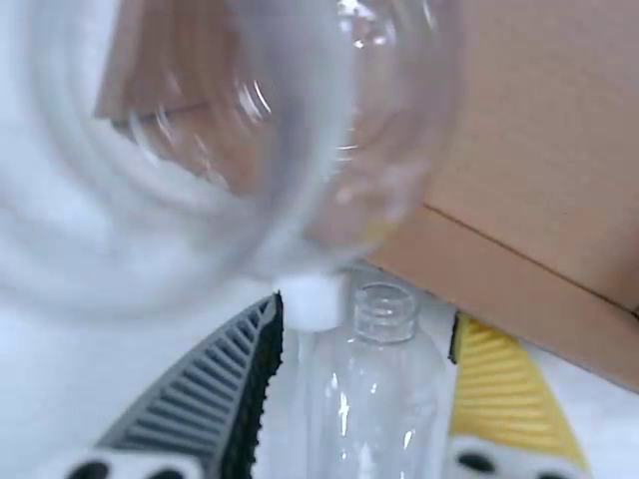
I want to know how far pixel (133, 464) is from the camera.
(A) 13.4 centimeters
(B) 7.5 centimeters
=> B
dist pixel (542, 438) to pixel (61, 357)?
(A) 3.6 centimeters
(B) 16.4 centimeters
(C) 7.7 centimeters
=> B
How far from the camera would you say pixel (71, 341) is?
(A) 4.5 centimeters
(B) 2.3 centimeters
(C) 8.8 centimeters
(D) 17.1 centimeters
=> D
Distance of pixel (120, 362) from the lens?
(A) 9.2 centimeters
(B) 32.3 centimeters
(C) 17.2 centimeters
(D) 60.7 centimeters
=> C
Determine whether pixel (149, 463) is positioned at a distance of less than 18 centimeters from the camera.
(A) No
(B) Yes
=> B
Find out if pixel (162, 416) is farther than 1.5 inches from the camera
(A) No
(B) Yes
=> B
